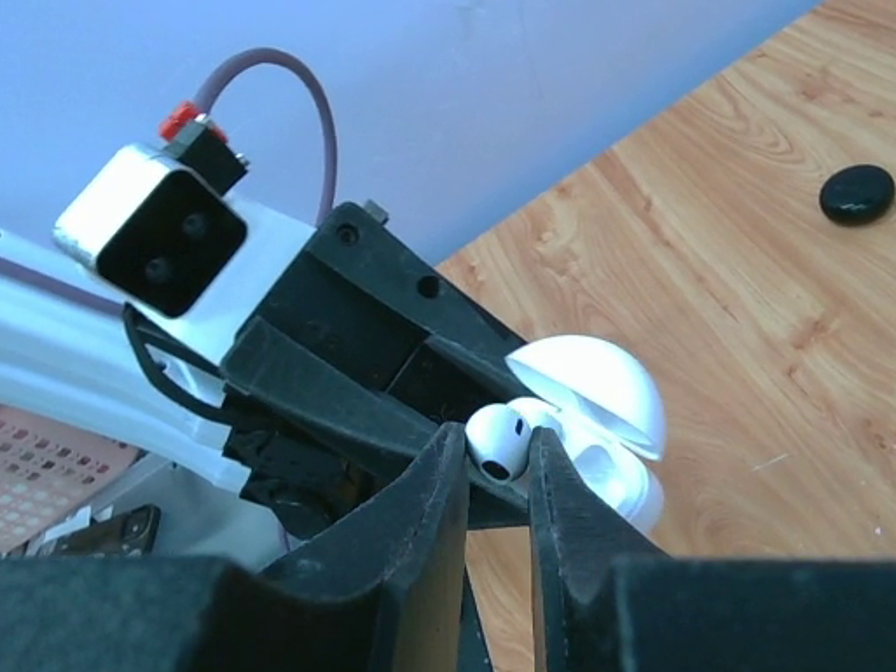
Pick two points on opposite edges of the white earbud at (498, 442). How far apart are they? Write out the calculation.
Actual span ~ 1.4 cm
Opposite edges: (477, 464), (524, 417)
Span in the image = sqrt((524 - 477)**2 + (464 - 417)**2) = 66 px
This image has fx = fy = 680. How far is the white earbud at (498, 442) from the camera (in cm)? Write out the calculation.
Depth = focal length * actual span / span in the image = 680 * 1.4 / 66 = 14.4 cm
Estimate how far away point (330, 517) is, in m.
0.42
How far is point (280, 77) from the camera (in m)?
0.58
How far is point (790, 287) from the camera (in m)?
0.48
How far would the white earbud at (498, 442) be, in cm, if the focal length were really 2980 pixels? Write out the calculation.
Depth = focal length * actual span / span in the image = 2980 * 1.4 / 66 = 63.2 cm
